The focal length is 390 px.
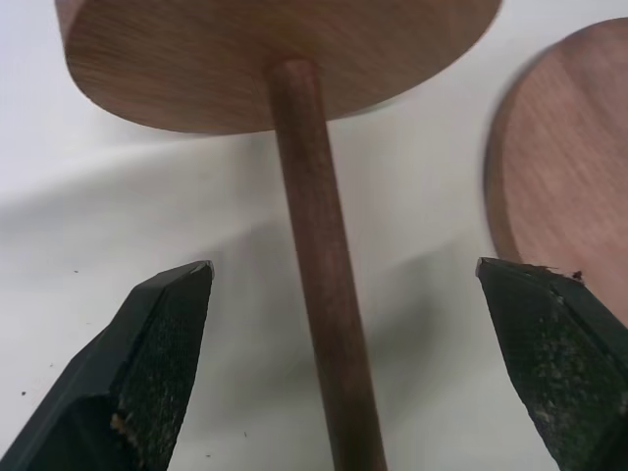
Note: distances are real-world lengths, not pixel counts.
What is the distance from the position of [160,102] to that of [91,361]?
6.9 cm

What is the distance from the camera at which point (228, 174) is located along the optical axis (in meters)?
0.133

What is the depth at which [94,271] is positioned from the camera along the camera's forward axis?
12.2 centimetres

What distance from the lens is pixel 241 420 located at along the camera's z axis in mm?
97

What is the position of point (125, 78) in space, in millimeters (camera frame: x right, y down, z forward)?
(-43, -36, 87)

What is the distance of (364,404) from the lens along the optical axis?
85 mm

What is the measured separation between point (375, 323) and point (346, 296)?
4.0cm

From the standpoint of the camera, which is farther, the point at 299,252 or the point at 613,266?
the point at 613,266

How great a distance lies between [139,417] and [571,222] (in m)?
0.145

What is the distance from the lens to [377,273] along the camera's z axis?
0.131m

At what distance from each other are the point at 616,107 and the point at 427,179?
82mm

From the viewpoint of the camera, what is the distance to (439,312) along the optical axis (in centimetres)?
13.0

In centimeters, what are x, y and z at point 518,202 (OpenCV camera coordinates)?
(7.2, -1.3, 13.5)

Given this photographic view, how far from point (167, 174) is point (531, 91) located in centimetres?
13.6

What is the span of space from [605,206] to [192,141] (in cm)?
14.9

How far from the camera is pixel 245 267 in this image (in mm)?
126

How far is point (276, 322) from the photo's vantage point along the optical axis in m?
0.120

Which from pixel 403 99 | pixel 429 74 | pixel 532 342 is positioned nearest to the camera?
pixel 532 342

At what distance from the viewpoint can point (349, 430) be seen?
0.084 m

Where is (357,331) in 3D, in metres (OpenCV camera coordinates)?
(0.010, 0.021, 0.089)

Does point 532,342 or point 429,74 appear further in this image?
point 429,74

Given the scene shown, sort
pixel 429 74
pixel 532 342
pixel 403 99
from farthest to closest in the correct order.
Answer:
pixel 403 99, pixel 429 74, pixel 532 342
